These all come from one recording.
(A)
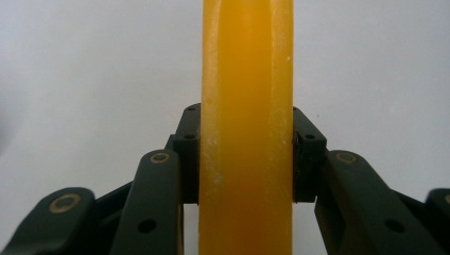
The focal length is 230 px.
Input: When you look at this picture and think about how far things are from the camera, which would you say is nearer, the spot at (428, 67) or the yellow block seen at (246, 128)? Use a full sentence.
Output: From the camera's viewpoint, the closer of the spot at (428, 67) and the yellow block seen at (246, 128) is the yellow block seen at (246, 128).
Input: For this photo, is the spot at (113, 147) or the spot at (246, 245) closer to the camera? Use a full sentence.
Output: Weighing the spot at (113, 147) against the spot at (246, 245) for camera distance, the nearer is the spot at (246, 245).
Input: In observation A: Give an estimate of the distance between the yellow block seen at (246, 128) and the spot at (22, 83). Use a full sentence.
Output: A straight line from the yellow block seen at (246, 128) to the spot at (22, 83) would be 17.7 centimetres long.
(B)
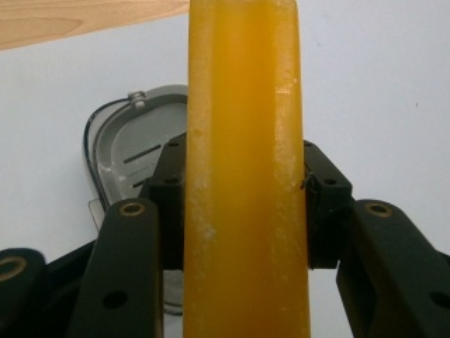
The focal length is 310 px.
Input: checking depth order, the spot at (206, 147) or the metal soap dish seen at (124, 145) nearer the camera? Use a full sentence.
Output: Of the spot at (206, 147) and the metal soap dish seen at (124, 145), nearest the camera position is the spot at (206, 147).
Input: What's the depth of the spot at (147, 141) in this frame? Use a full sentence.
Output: The camera is separated from the spot at (147, 141) by 19.1 centimetres.
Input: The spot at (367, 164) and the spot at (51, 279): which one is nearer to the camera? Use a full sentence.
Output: From the camera's viewpoint, the closer of the spot at (367, 164) and the spot at (51, 279) is the spot at (51, 279).
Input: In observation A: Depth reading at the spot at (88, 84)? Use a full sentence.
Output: The spot at (88, 84) sits 16.4 centimetres from the camera.
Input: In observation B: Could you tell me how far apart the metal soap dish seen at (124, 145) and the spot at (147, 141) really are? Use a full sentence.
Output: The spot at (147, 141) lies at a distance from the metal soap dish seen at (124, 145) of about 1.5 centimetres.
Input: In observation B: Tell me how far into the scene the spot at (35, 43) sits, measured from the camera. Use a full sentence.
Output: The camera sees the spot at (35, 43) at a depth of 23.0 centimetres.
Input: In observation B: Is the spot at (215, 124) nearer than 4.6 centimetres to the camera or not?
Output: nope
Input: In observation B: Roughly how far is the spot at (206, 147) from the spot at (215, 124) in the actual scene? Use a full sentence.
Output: The Euclidean distance from the spot at (206, 147) to the spot at (215, 124) measures 0.7 centimetres.
